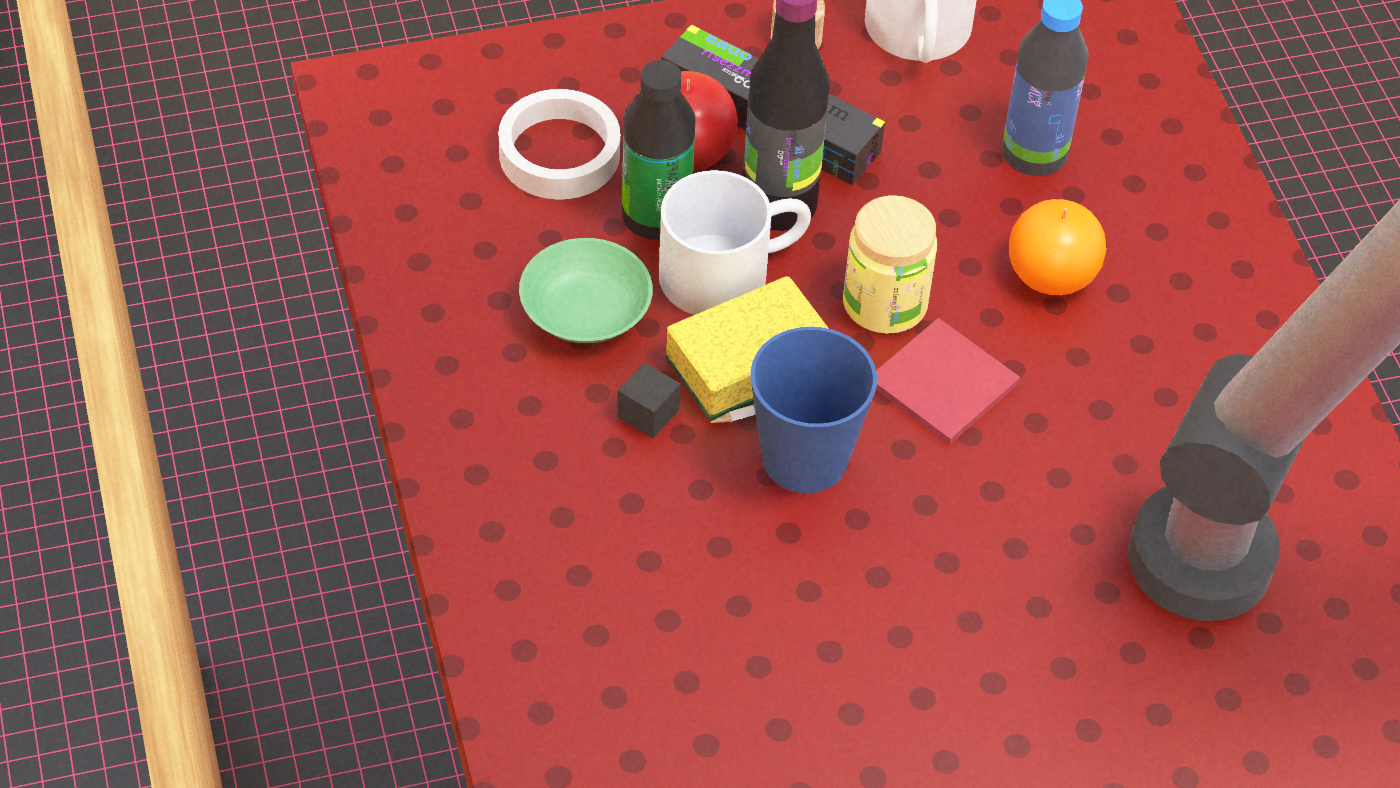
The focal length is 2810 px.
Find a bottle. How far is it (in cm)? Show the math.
Position in the image: (788, 112)
Edge pixels: (748, 102), (826, 110)
Size in pixels = sqrt((826 - 748)**2 + (110 - 102)**2) = 78 px
Physical size ~ 5.8 cm
Distance = focal length * physical size / size in pixels = 2810 * 5.8 / 78 = 208.9 cm
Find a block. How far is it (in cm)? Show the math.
Position in the image: (648, 400)
Edge pixels: (633, 426), (663, 374)
Size in pixels = sqrt((663 - 633)**2 + (426 - 374)**2) = 60 px
Physical size ~ 4.4 cm
Distance = focal length * physical size / size in pixels = 2810 * 4.4 / 60 = 206.1 cm
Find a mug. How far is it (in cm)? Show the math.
Position in the image: (920, 26)
Edge pixels: (868, 31), (970, 31)
Size in pixels = 970 - 868 = 102 px
Physical size ~ 8.3 cm
Distance = focal length * physical size / size in pixels = 2810 * 8.3 / 102 = 228.7 cm
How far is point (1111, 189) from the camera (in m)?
2.23
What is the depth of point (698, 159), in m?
2.19
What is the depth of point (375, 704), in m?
2.92
